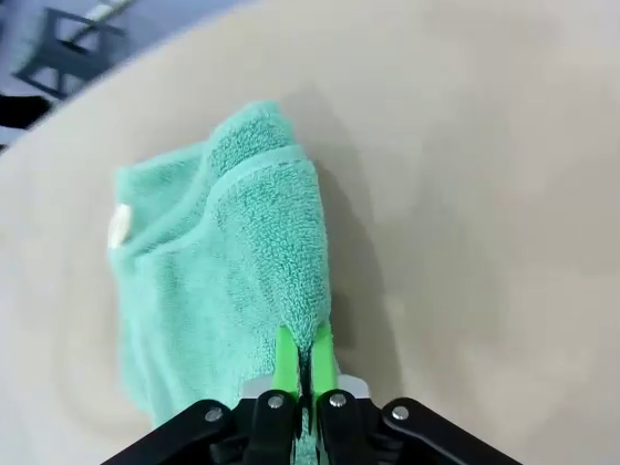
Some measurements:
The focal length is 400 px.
(1) What's the distance to point <288, 184> from the camera position?
Solution: 14.0 cm.
(2) how far is point <93, 90> from point <288, 184> in real life
Solution: 25.7 cm.
(3) Point <212, 150> — depth?
Solution: 15.1 cm.
(4) In this picture, how far from the camera is point <423, 199>?
Solution: 19.5 cm.
(5) I wonder if point <308, 96> is further away from the camera than point <93, 90>. True or false?
Solution: False.
